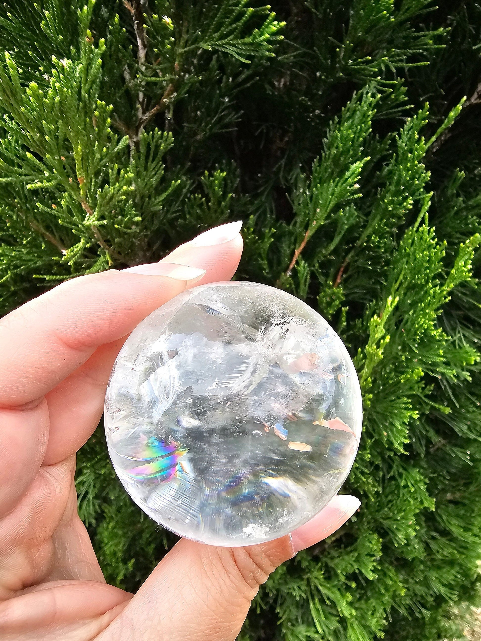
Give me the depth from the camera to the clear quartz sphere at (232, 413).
Around 5.2 inches
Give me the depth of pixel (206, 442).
Around 5.2 inches
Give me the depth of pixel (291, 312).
Around 5.7 inches
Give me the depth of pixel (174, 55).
Around 6.3 inches
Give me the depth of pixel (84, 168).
Around 5.9 inches
